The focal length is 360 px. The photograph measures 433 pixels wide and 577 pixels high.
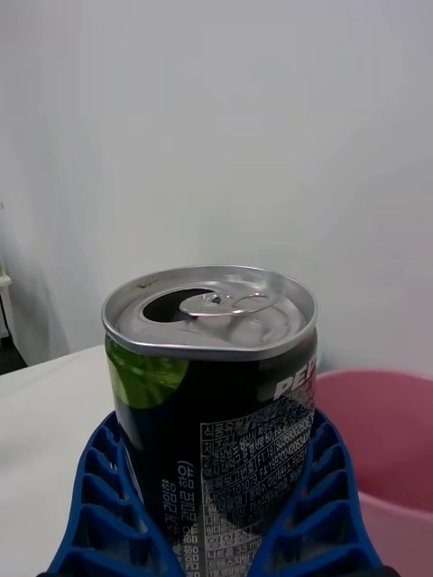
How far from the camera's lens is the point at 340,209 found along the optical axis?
1.216 feet

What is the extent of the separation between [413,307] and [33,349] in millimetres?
2166

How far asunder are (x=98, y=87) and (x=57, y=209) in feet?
1.66

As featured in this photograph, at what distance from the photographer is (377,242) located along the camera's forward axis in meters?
0.35

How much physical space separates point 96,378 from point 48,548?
431mm

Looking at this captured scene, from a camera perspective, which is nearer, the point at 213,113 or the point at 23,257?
the point at 213,113

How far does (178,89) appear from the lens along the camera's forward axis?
54.0 cm

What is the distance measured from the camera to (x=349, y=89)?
338mm

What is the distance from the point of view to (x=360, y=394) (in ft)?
1.07

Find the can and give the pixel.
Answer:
(217, 397)

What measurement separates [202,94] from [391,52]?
269 mm

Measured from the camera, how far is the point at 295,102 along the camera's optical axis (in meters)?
0.39

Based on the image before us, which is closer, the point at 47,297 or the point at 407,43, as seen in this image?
the point at 407,43

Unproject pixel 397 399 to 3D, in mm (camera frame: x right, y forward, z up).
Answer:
(167, 319, -99)

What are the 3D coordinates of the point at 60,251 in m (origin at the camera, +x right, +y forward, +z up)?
(-0.515, 1.199, 0.136)

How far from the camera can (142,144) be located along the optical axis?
653 millimetres

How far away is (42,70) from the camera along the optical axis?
3.222ft

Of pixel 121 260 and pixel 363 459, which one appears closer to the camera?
pixel 363 459
